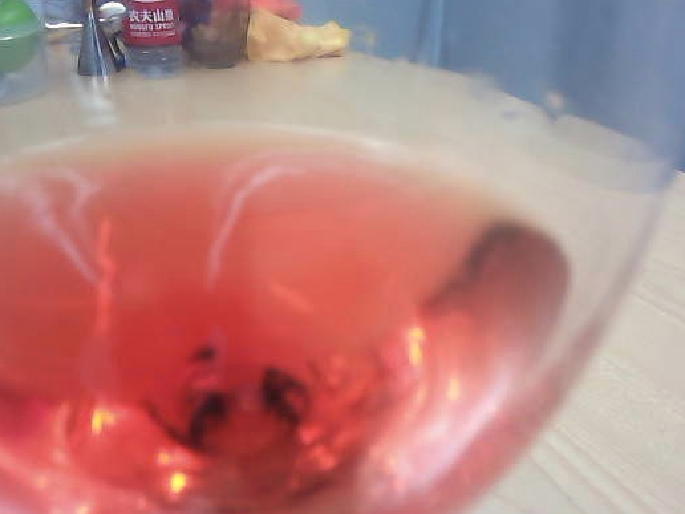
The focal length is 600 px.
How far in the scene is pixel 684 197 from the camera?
1.546 ft

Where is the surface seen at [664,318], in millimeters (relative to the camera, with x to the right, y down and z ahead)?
(166, 32, 320)

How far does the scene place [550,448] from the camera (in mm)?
235

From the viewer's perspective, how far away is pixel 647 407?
0.258m

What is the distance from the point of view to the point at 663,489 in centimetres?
21.9

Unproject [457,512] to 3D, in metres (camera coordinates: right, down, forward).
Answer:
(0.040, 0.088, 0.210)

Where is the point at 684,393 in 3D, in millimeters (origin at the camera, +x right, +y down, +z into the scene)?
(147, 59, 266)

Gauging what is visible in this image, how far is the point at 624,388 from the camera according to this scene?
0.268 meters

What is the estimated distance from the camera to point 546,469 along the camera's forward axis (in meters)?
0.226

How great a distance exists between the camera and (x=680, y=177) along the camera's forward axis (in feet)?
1.674

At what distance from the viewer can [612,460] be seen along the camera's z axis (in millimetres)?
231

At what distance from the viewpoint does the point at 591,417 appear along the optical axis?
251 mm
